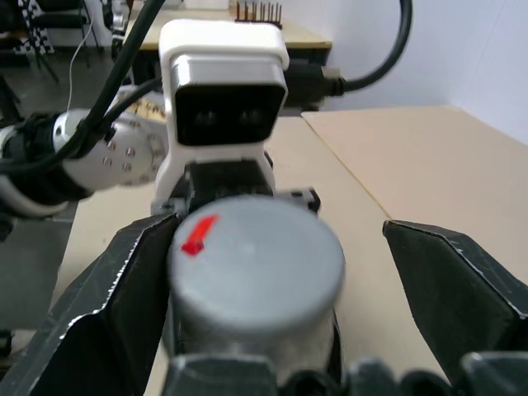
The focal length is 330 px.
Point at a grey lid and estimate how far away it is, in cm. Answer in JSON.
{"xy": [266, 274], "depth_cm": 7.9}
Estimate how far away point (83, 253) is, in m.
0.336
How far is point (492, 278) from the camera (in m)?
0.063
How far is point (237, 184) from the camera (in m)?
0.142
